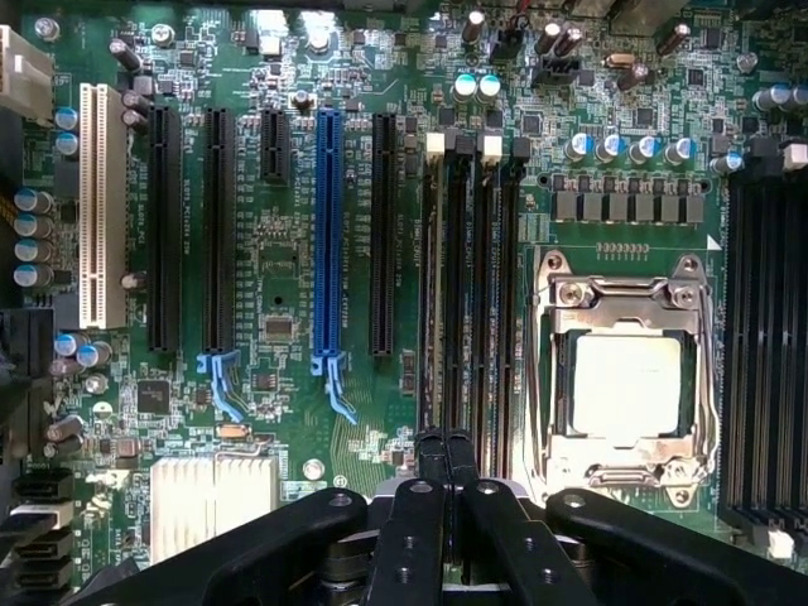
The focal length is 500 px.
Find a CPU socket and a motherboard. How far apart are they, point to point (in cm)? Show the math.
CPU socket: pixel (621, 403), depth ≈ 19.2 cm
Motherboard: pixel (318, 236), depth ≈ 18.6 cm
Difference in the image plane ≈ 13.3 cm
Depth difference = 19.2 − 18.6 = 0.6 cm
Total distance = √(difference in the image plane² + depth difference²) = √(13.3² + 0.6²) = 13.3 cm
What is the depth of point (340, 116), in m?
0.182
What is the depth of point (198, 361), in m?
0.190
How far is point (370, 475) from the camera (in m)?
0.196
